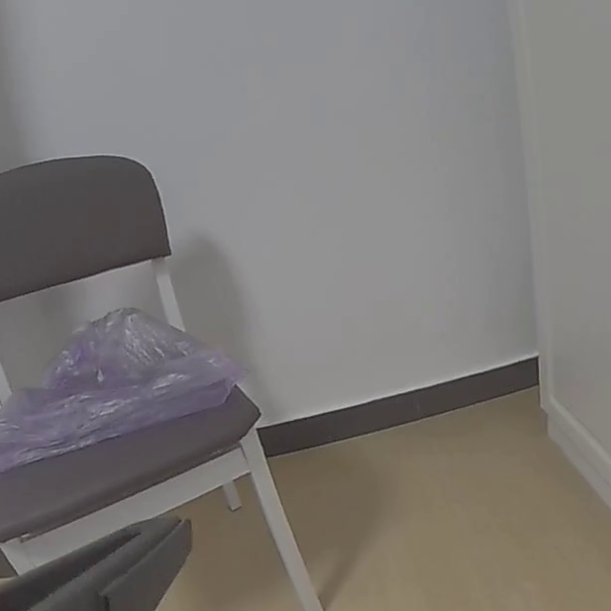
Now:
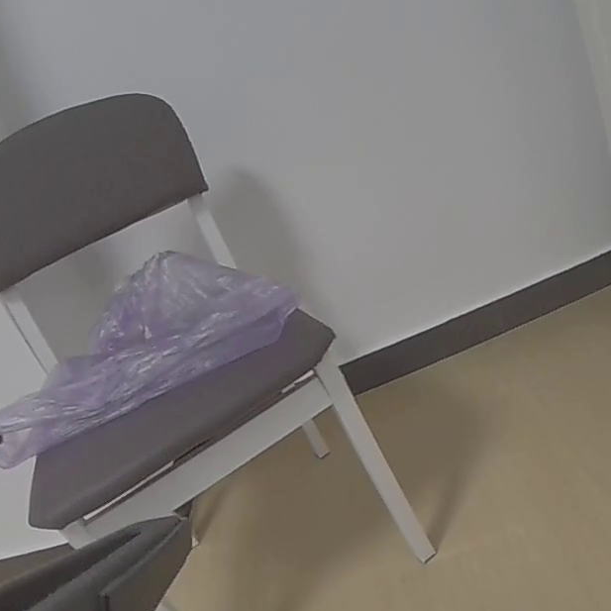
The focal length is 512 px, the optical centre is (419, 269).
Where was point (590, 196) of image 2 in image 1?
[516, 309]
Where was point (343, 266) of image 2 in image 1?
[281, 339]
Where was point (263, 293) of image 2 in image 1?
[217, 363]
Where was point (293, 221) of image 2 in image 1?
[243, 291]
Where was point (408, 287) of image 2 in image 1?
[338, 367]
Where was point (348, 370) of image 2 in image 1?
[269, 436]
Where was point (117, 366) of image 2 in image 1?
[70, 409]
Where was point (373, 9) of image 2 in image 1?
[348, 116]
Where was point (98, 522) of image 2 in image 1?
[40, 540]
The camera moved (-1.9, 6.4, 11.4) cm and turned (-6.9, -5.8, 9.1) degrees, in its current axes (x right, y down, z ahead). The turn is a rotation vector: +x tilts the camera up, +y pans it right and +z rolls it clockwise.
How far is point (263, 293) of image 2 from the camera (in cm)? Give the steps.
Match in image 1: (217, 363)
Lens distortion: too large to triangulate
Depth ≈ 59.1 cm
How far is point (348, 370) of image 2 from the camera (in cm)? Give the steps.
Match in image 1: (269, 436)
Lens distortion: too large to triangulate
Depth ≈ 116.9 cm
